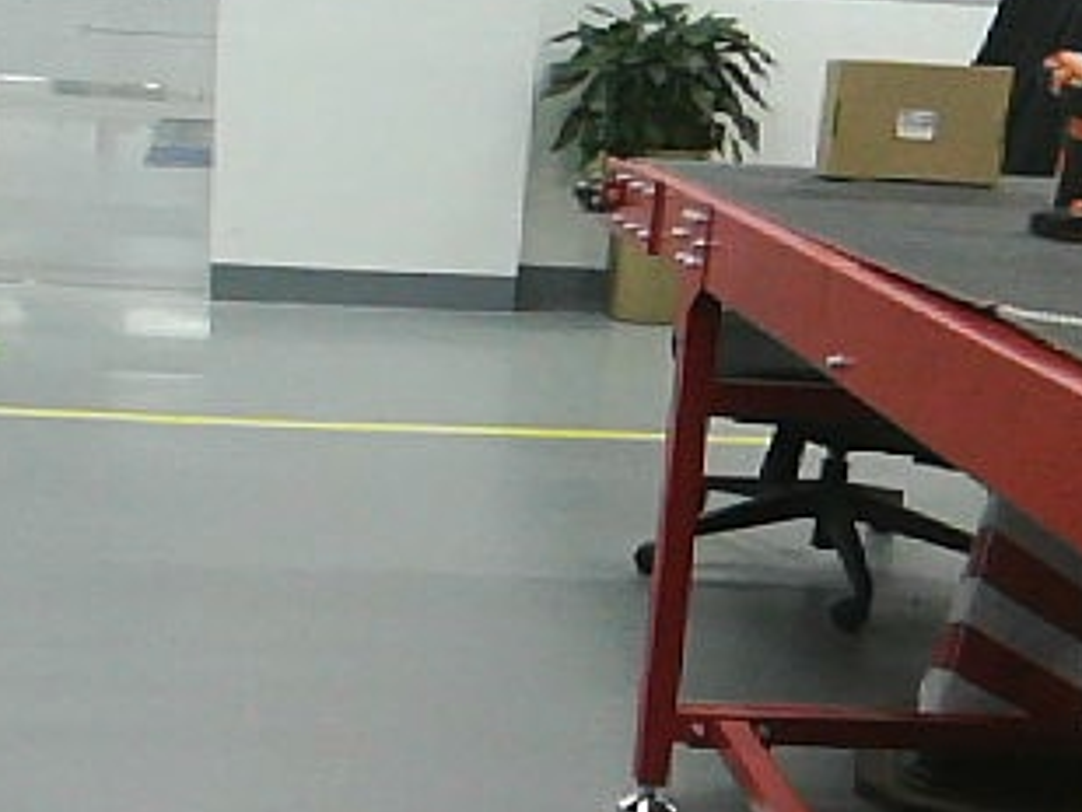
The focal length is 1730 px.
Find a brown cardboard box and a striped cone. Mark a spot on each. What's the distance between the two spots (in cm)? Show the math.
Brown cardboard box: at (926, 124), depth ≈ 222.4 cm
Striped cone: at (1020, 649), depth ≈ 219.4 cm
Difference in the image plane ≈ 68.0 cm
Depth difference = 222.4 - 219.4 = 3.0 cm
Total distance = sqrt(difference in the image plane^2 + depth difference^2) = sqrt(68.0^2 + 3.0^2) = 68.1 cm
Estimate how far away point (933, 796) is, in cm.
218.8
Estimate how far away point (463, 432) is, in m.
3.924
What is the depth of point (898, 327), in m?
1.394
